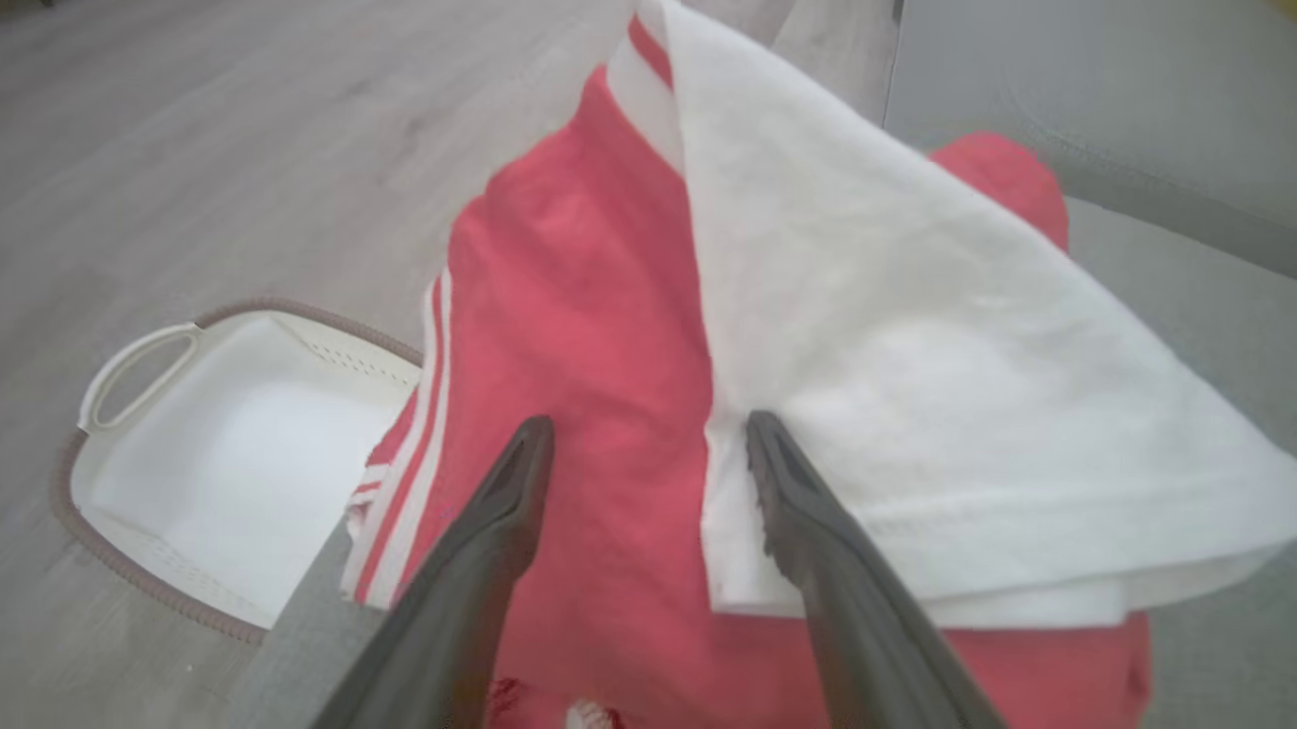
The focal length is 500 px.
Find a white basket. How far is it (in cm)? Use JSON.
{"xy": [223, 466], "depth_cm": 39.7}
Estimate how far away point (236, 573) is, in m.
0.352
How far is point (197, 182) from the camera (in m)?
0.712
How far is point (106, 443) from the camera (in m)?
0.375
